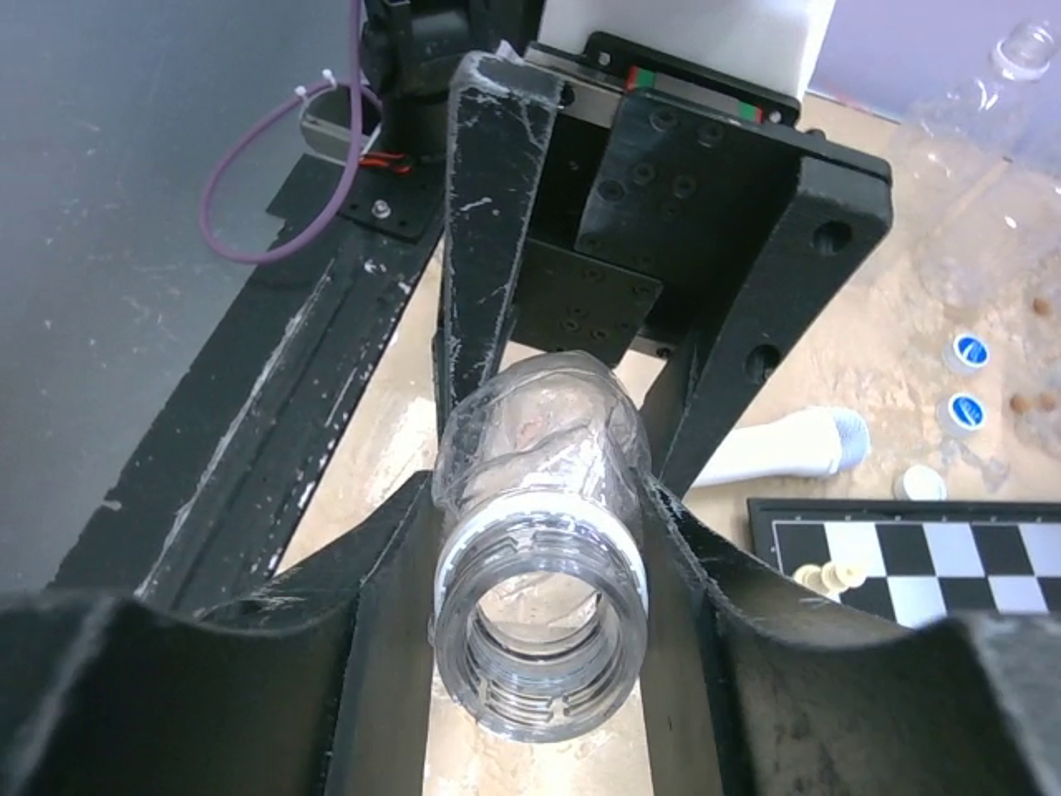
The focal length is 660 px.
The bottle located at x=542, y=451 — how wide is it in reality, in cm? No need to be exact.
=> Roughly 3 cm.
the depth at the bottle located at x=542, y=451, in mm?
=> Around 129 mm.
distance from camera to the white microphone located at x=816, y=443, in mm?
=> It's 423 mm away.
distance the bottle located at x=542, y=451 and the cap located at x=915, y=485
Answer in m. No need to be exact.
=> I'd say 0.42 m.
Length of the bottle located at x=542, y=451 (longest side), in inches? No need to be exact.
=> Roughly 3 in.
